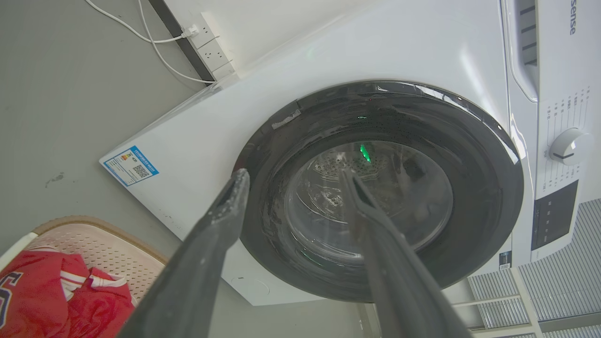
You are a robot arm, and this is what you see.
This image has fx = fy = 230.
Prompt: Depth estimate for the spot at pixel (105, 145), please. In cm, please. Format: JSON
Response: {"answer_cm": 53.0}

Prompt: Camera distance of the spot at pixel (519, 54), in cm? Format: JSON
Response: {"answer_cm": 27.8}

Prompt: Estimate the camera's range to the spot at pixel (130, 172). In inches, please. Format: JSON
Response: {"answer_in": 18.6}

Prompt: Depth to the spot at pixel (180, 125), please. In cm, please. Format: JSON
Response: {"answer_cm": 39.0}

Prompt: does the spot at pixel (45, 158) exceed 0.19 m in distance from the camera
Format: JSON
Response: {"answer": true}

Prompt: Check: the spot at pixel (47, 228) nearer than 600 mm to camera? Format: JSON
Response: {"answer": true}

